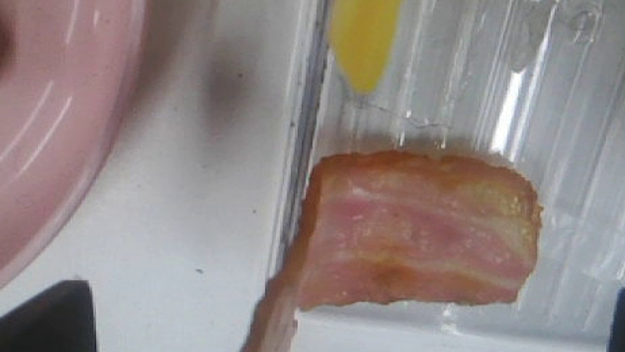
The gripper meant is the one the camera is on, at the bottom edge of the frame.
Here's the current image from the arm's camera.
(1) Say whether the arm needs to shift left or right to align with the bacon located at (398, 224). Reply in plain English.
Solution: Relative to the gripper, the bacon located at (398, 224) is on the right.
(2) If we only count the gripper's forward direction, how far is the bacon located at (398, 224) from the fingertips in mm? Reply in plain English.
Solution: In the pointing direction, the distance still to close between the jaws and the bacon located at (398, 224) is 58 mm.
